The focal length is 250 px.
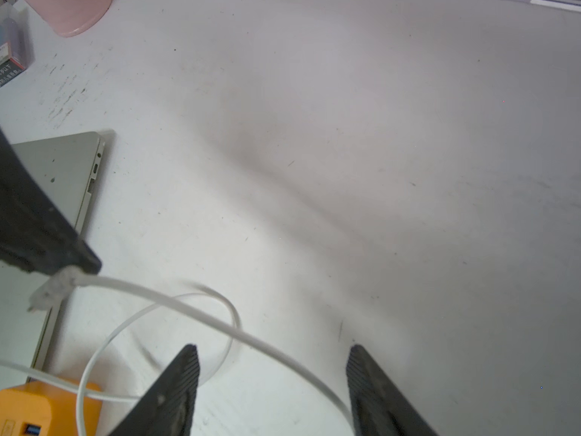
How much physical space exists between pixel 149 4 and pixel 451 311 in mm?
426

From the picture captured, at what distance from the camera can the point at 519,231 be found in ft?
0.54

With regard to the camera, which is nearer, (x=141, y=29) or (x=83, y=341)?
(x=83, y=341)

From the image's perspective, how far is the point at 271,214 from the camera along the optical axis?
0.605 ft

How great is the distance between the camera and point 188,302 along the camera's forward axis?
0.17 m

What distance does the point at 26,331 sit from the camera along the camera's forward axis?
0.569ft

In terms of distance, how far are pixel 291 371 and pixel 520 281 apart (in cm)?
13.7

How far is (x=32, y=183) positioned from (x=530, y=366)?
0.750 ft

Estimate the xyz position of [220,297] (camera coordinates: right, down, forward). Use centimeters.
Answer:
(-4.8, 5.1, 16.9)

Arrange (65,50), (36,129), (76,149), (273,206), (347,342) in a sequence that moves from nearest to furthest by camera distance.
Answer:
(347,342)
(273,206)
(76,149)
(36,129)
(65,50)

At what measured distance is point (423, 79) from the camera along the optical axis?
0.21m

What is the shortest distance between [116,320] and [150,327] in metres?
0.03

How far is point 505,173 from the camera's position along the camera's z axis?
176 millimetres

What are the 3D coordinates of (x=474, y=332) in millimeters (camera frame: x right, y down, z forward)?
(98, 58, 149)

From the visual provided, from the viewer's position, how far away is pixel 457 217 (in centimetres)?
17.0

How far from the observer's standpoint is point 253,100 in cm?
22.3

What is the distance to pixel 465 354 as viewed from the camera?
0.15 m

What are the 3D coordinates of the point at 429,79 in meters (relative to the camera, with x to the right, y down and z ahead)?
(0.106, -0.100, 0.208)

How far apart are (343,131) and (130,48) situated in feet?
0.88

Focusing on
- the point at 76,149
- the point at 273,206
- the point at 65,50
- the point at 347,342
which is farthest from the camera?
the point at 65,50

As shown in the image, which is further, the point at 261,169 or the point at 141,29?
the point at 141,29

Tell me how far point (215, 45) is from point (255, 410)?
0.30 meters

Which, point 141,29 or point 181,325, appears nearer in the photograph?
point 181,325
